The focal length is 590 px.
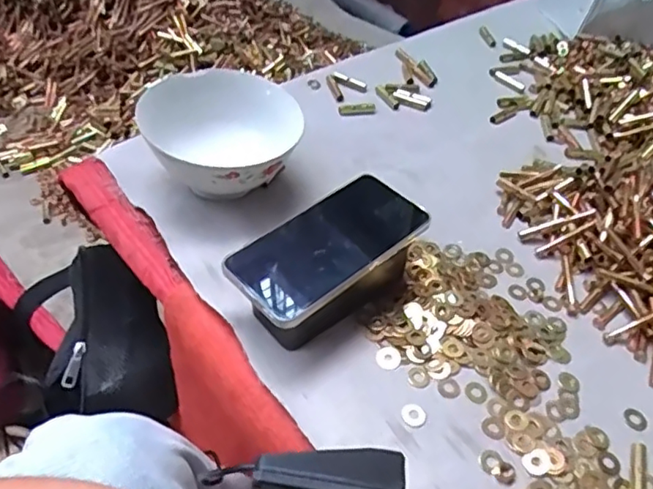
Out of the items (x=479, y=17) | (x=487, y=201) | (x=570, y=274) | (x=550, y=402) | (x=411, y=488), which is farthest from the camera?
(x=479, y=17)

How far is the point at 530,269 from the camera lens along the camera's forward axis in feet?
1.76

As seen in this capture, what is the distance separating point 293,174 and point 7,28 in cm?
76.3

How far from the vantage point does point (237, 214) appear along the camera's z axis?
1.865 feet

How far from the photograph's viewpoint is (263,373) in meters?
0.42

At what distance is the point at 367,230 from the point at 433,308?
0.09 m

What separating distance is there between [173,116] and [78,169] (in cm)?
11.0

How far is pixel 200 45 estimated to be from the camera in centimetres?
91.1

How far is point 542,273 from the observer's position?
0.53 meters

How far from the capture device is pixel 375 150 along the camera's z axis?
2.067 ft

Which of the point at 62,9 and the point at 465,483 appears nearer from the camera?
the point at 465,483

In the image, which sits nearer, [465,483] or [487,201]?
[465,483]

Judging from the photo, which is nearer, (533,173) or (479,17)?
(533,173)

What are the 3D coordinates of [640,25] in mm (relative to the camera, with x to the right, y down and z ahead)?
(444, -309, 831)

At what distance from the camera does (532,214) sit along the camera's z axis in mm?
584

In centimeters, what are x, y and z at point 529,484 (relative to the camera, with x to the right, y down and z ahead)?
(13.5, 15.9, 39.0)

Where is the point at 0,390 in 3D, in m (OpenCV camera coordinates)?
(-0.504, 0.226, 0.908)

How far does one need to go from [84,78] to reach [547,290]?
85.2cm

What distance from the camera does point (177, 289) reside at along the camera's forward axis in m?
0.48

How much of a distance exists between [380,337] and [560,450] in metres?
0.15

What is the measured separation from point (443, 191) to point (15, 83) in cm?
79.5

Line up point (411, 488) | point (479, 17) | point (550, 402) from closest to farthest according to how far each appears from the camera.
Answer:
point (411, 488)
point (550, 402)
point (479, 17)

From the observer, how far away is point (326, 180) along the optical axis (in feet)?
1.95
